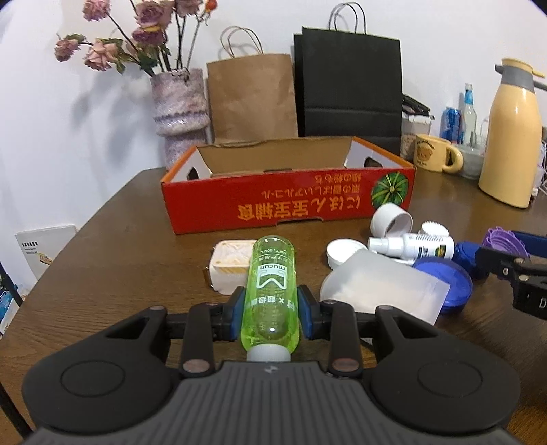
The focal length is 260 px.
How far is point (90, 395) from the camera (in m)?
0.038
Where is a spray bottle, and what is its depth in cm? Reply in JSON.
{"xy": [414, 246], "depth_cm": 22.6}
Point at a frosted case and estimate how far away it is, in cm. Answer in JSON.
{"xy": [382, 291], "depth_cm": 15.6}
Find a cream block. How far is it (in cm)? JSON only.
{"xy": [227, 262], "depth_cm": 20.6}
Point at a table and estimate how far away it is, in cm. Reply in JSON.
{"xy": [102, 239], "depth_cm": 31.3}
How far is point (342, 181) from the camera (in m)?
0.295
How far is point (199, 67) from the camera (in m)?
0.542
